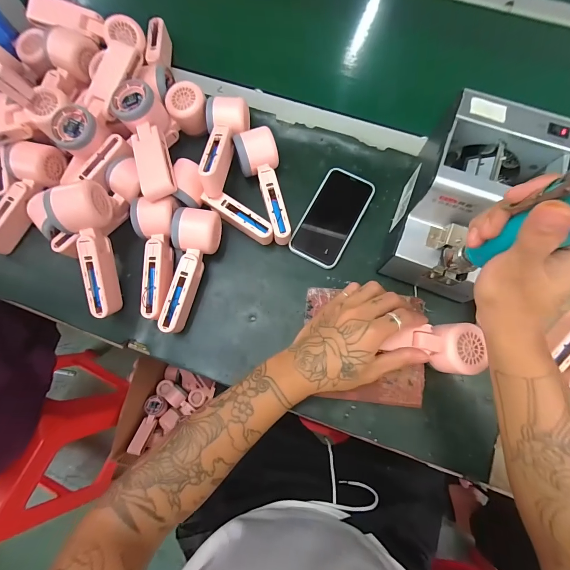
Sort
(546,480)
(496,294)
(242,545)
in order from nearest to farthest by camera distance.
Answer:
(496,294) → (546,480) → (242,545)

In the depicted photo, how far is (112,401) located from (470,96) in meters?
0.995

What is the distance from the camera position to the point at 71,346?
1151 millimetres

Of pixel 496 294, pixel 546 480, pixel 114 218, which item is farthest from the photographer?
pixel 114 218

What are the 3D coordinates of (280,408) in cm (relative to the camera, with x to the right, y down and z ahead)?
(-0.5, 13.0, 32.3)

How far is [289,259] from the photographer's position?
0.440 m

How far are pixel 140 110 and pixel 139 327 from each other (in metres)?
0.290

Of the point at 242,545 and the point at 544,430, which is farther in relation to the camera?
the point at 242,545

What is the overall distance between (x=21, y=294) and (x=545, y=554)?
689 mm

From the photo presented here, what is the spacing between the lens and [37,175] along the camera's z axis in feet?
1.399

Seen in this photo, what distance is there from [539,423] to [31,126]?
677 mm

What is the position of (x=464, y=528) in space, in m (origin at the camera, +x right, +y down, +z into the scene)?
(0.535, 0.727, 0.918)

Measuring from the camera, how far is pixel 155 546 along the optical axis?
29.5 centimetres

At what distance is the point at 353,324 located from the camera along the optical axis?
0.311 meters

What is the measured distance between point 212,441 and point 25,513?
2.244 feet

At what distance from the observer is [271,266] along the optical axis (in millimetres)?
437

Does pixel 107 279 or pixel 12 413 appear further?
pixel 12 413

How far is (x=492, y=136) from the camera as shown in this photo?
0.332 meters

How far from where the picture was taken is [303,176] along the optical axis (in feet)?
1.540

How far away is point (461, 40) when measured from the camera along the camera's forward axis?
738 millimetres

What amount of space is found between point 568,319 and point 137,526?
0.536 metres

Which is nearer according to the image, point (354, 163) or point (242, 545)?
point (242, 545)

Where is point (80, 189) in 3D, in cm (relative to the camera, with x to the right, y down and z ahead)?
(-23.5, -11.0, 35.4)
